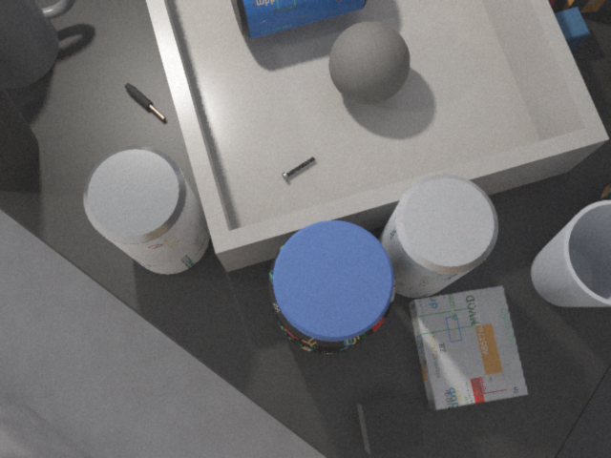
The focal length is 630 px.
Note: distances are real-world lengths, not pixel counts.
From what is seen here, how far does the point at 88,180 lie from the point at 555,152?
0.329 metres

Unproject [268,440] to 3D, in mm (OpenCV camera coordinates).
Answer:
(-67, 386, 1157)

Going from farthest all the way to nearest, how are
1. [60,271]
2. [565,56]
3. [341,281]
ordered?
[60,271]
[565,56]
[341,281]

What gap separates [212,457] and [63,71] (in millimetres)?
812

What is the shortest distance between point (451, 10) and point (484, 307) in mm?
273

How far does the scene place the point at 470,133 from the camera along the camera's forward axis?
1.785ft

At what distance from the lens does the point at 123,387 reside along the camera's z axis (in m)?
1.176

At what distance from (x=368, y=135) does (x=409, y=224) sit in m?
0.162

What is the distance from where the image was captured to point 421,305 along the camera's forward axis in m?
0.485

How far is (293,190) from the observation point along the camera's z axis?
1.738ft

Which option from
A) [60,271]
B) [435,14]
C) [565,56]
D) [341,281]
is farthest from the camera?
[60,271]

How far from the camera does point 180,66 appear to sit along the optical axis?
1.564 ft

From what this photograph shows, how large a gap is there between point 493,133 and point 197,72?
0.860 feet

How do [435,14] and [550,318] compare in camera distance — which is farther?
[435,14]

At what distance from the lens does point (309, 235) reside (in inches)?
15.89

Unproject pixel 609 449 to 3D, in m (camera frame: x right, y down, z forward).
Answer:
(0.456, 0.332, 0.950)

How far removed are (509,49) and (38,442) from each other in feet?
3.045

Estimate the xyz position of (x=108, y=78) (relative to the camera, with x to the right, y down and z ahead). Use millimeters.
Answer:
(-173, -132, 555)

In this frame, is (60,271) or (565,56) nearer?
(565,56)

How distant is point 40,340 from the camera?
119.4cm

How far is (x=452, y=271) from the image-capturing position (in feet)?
1.303

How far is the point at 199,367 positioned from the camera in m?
1.186
